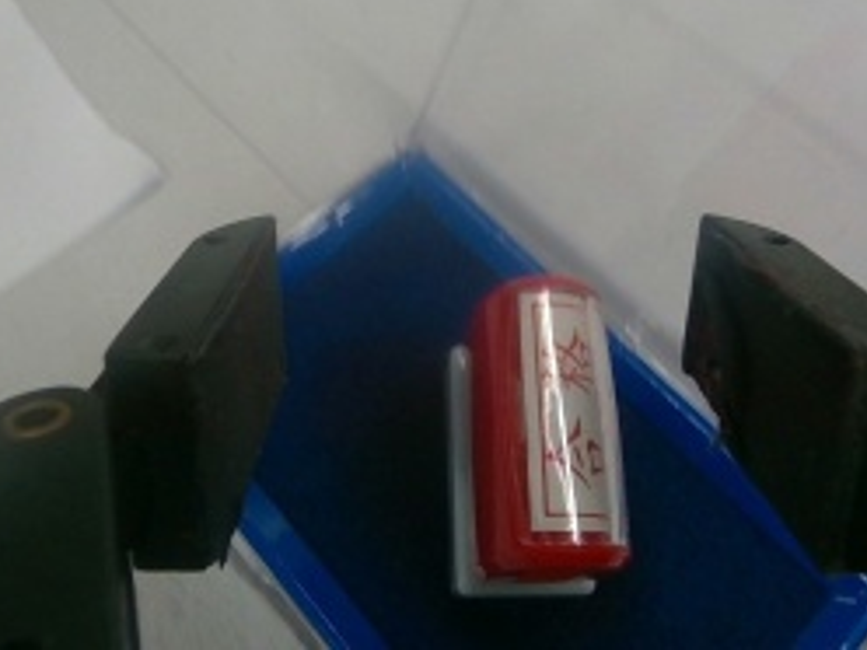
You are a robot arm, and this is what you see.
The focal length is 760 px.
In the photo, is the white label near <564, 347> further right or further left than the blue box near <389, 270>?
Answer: right
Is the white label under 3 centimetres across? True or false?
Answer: true
